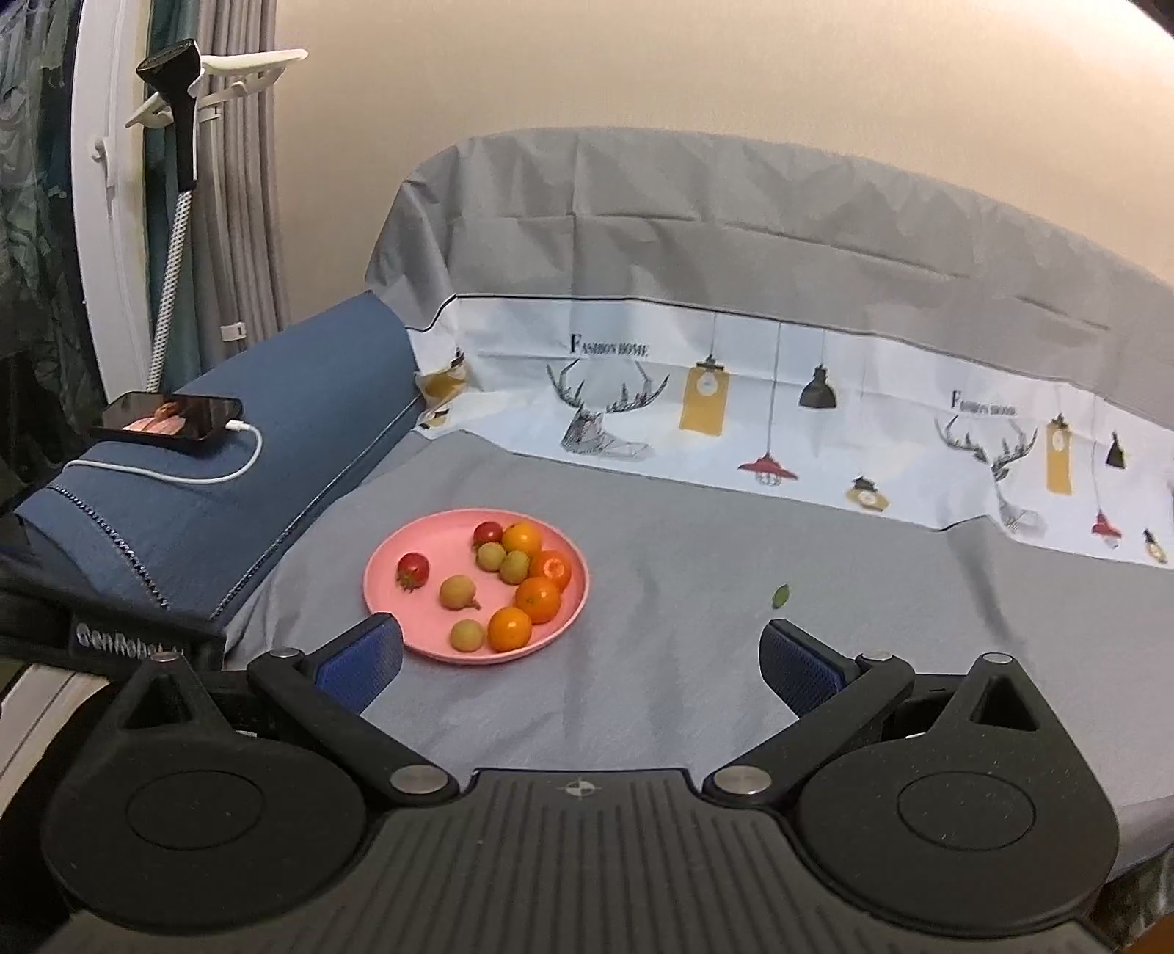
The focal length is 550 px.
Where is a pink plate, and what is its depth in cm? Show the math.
Position in the image: (442, 538)
Edges: (363, 586), (588, 586)
Span in pixels = 588 - 363 = 225 px
Actual span ≈ 19.9 cm
Distance = focal length × actual span / span in pixels = 550 × 19.9 / 225 = 48.6 cm
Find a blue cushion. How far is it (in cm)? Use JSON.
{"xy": [328, 392], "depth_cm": 56.2}
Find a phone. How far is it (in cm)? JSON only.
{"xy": [181, 422], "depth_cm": 38.4}
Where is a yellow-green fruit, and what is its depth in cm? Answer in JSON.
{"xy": [515, 564], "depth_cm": 49.5}
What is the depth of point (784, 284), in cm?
72.0
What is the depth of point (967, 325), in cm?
68.1
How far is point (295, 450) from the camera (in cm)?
49.5
